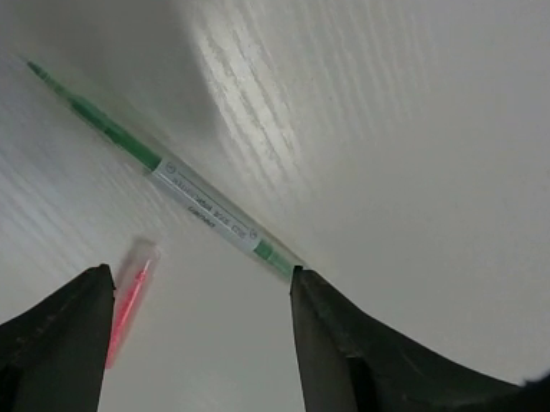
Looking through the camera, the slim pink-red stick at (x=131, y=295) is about 7.9 inches away.
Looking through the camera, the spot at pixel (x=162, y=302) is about 8.1 inches away.
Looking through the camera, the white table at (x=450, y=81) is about 7.6 inches away.
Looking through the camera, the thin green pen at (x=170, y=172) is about 7.0 inches away.
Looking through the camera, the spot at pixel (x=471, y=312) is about 10.4 inches away.
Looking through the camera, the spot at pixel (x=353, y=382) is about 3.2 inches away.
